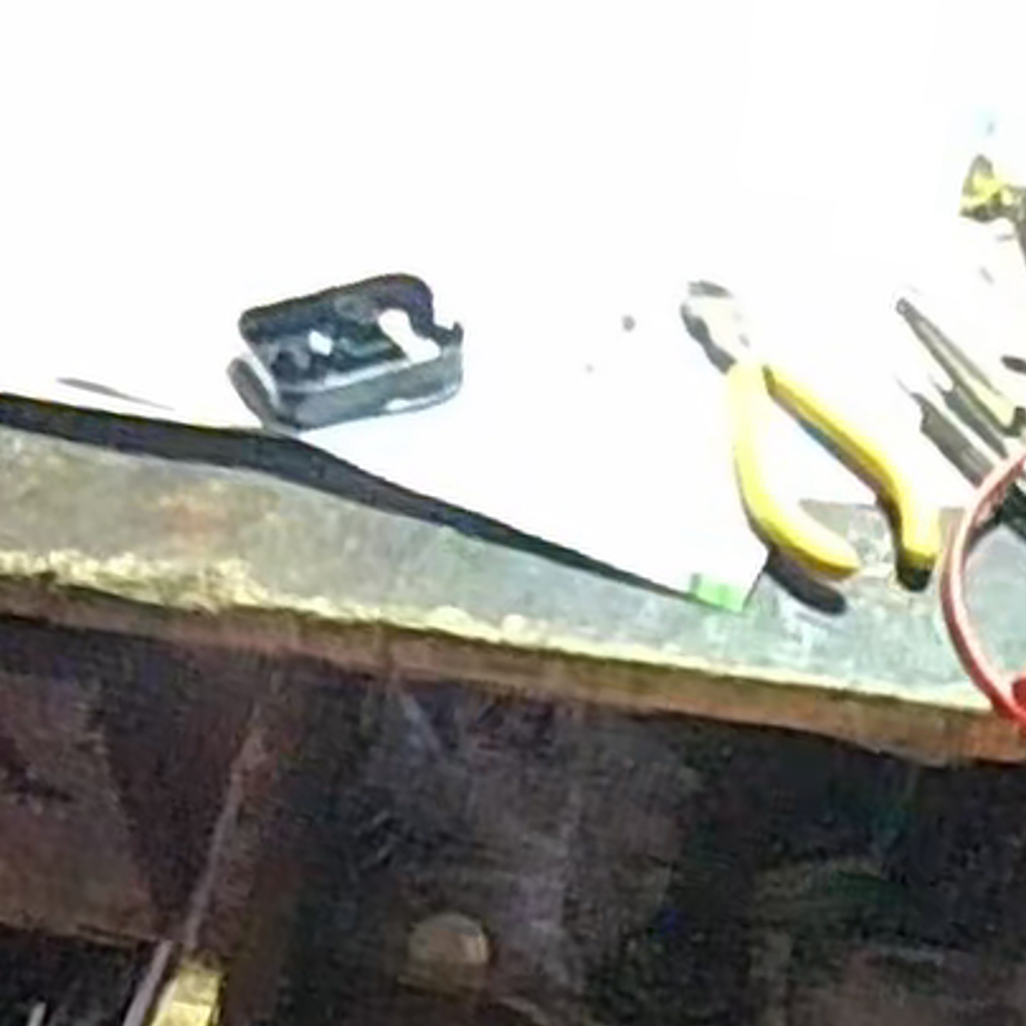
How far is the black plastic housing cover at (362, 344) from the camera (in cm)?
43.2
